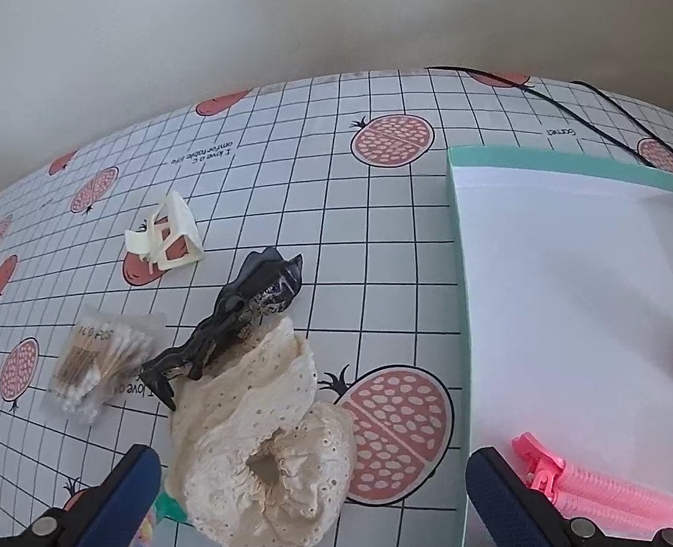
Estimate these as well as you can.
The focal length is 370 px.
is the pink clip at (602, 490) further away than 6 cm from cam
yes
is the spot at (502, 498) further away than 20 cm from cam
no
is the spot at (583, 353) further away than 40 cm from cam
no
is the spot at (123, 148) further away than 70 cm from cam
no
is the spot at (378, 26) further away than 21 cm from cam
yes
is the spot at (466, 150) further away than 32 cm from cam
no
